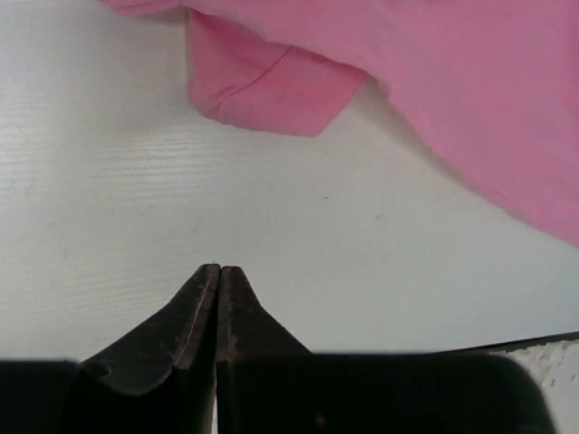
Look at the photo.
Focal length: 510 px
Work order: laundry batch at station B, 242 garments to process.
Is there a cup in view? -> No, there is no cup in view.
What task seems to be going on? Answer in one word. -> Folding
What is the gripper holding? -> The gripper isn't holding anything.
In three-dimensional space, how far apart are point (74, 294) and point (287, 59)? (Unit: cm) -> 16.1 centimeters
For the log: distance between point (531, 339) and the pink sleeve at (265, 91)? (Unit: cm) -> 27.8 centimeters
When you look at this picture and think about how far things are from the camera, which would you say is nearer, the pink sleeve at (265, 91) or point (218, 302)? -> point (218, 302)
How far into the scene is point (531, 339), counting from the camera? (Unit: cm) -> 38.3 centimeters
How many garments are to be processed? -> The work order lists 242 garments.
